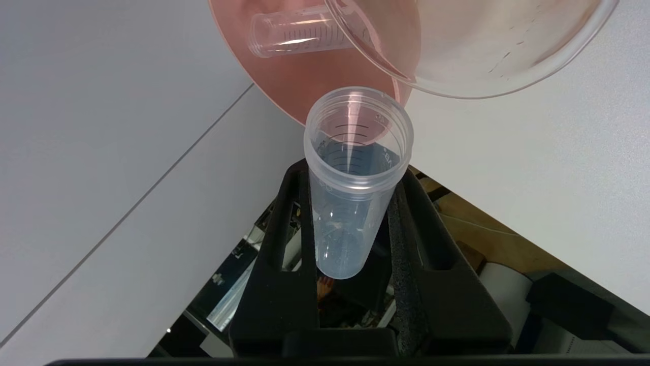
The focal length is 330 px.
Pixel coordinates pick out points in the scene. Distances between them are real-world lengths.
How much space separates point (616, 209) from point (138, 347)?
0.700 meters

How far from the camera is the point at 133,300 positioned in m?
0.475

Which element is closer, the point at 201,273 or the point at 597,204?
the point at 597,204

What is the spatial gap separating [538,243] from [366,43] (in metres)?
0.330

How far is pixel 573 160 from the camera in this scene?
23.2 cm

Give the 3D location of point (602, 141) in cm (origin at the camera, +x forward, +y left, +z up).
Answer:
(20.7, -17.9, 2.5)

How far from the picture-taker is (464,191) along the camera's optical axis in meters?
0.355

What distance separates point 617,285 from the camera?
0.317 metres

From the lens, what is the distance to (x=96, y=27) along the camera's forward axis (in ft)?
0.753

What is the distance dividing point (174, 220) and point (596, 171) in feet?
1.515

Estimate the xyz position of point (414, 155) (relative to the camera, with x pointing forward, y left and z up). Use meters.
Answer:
(0.361, -0.102, 0.028)

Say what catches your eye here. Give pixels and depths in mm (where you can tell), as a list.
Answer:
- pink bowl (304,77): 277 mm
- emptied tube (351,178)

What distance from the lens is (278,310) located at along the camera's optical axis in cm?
7.1

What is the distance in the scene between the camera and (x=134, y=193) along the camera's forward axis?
1.176ft

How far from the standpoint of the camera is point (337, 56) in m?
0.271

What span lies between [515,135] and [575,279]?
83.19 inches

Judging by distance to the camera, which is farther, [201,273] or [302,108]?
[201,273]

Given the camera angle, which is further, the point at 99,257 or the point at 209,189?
the point at 209,189
